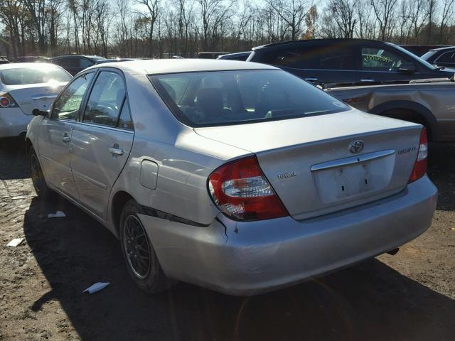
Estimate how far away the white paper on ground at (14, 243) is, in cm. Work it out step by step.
Opposite edges: (6, 245), (24, 239)
Real span ≈ 18.3 cm
Apparent span = √((24 − 6)² + (245 − 239)²) = 19 px
Focal length ≈ 430 px
Distance from the camera = focal length × real span ÷ apparent span = 430 × 18.3 ÷ 19 = 414.2 cm
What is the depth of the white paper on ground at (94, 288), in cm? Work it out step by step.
Opposite edges: (83, 292), (109, 282)
Real span ≈ 20.4 cm
Apparent span = √((109 − 83)² + (292 − 282)²) = 28 px
Distance from the camera = focal length × real span ÷ apparent span = 430 × 20.4 ÷ 28 = 313.3 cm
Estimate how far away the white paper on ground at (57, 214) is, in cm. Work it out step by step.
Opposite edges: (47, 215), (65, 215)
Real span ≈ 20.2 cm
Apparent span = 65 − 47 = 18 px
Distance from the camera = focal length × real span ÷ apparent span = 430 × 20.2 ÷ 18 = 482.6 cm
